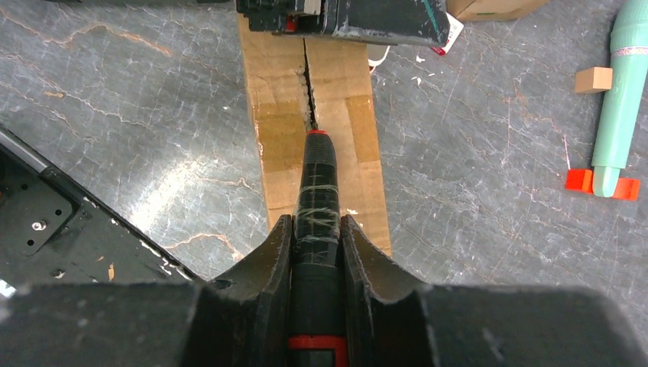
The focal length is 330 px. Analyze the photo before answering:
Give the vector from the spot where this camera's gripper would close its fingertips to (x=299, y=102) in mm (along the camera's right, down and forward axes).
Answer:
(-13, -69, 60)

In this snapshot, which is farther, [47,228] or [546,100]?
[546,100]

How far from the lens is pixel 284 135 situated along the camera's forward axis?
208mm

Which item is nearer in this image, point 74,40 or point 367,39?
point 367,39

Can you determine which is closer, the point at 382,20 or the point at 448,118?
the point at 382,20

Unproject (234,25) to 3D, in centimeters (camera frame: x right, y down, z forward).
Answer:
(-9.6, -17.2, 35.6)

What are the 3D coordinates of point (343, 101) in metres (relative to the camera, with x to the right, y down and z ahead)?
(0.013, -0.053, 0.208)

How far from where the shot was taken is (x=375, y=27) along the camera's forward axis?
0.471 feet

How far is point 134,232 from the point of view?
355 millimetres

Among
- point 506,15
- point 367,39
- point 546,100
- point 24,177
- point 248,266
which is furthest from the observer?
point 546,100

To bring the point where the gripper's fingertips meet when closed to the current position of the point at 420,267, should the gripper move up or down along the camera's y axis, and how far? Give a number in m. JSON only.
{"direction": "down", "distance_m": 0.082}

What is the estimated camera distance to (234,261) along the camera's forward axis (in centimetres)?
36.6

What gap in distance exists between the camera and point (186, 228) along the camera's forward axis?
358 mm

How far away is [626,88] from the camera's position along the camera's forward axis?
0.383 meters

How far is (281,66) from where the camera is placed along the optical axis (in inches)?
8.11

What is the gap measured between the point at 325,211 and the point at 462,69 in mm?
339

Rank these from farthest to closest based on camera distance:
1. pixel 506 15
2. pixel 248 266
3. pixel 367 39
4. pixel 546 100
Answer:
1. pixel 546 100
2. pixel 506 15
3. pixel 367 39
4. pixel 248 266

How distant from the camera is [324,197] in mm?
139

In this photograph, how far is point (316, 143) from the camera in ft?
0.575

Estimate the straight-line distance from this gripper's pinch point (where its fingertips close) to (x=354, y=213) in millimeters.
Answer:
65

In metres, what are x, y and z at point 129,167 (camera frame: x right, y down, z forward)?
(-0.205, -0.018, 0.349)

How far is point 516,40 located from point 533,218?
21.9cm

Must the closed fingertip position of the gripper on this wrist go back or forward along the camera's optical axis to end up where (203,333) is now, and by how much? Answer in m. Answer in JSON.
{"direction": "back", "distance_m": 0.117}

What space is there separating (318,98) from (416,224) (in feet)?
0.782

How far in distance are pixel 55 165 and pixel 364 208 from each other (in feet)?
1.090

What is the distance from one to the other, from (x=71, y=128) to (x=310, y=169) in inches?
12.57

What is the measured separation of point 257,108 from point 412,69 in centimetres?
24.5
